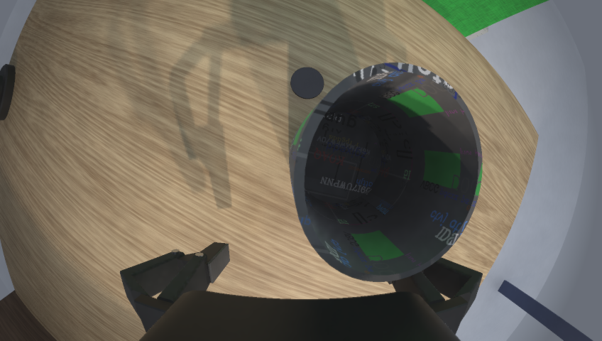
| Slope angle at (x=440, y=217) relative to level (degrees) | 89 |
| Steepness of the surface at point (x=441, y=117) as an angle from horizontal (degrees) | 89 |
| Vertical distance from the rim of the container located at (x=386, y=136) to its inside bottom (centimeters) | 8 |
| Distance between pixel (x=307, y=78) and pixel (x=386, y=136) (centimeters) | 6 |
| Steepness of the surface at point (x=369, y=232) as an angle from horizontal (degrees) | 89 |
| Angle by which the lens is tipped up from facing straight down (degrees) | 9 |
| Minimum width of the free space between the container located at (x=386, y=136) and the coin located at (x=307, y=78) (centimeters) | 1 |
